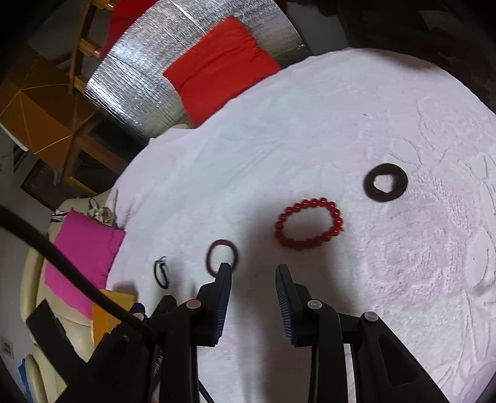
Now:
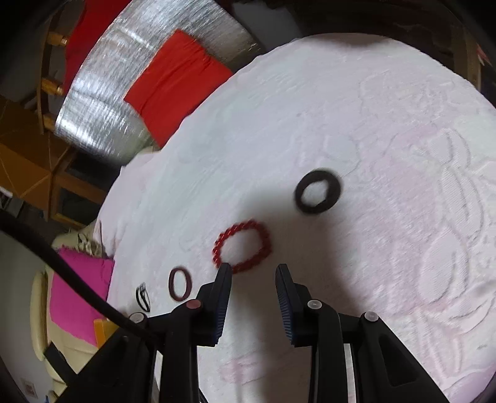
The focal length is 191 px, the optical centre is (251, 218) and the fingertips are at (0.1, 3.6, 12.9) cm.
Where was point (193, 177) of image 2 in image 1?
[245, 154]
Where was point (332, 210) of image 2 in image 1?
[399, 200]
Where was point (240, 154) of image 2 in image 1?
[303, 139]
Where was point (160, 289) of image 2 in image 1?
[190, 263]
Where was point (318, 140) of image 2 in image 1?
[384, 140]
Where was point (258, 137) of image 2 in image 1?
[323, 127]
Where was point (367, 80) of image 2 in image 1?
[423, 99]
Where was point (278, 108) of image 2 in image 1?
[342, 106]
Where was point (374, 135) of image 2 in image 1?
[431, 146]
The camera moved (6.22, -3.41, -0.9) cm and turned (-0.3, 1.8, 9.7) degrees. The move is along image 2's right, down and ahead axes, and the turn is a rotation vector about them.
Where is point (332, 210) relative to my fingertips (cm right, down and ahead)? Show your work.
Same point in image 1: (399, 200)
Lens distortion: too large to triangulate
Depth by eye ≈ 15.3 cm
Right of the camera ≈ 7.0 cm
Down from the camera ≈ -0.7 cm
From the fingertips = (right, down, depth) − fingertips = (7.0, -0.7, 15.3) − (0.1, 3.6, 12.9) = (6.9, -4.3, 2.4) cm
Is that point where the fingertips would close? no
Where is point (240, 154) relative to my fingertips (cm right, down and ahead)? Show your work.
Same point in image 1: (303, 139)
Lens distortion: too large to triangulate
Depth by eye ≈ 25.4 cm
Right of the camera ≈ -1.5 cm
Down from the camera ≈ -8.9 cm
From the fingertips = (right, down, depth) − fingertips = (-1.5, -8.9, 25.4) − (0.1, 3.6, 12.9) = (-1.6, -12.5, 12.5) cm
Is that point where the fingertips would close? no
